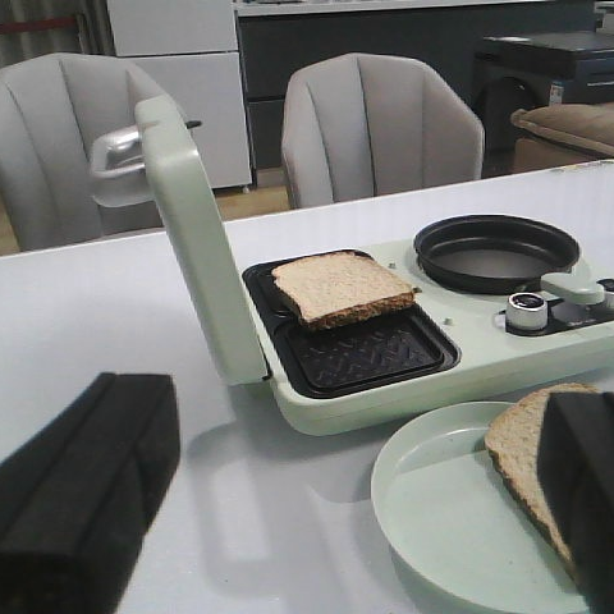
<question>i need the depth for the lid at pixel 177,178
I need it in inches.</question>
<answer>13.8</answer>
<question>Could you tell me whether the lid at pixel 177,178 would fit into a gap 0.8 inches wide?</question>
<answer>nope</answer>
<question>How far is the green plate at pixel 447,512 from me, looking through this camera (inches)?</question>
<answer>16.6</answer>
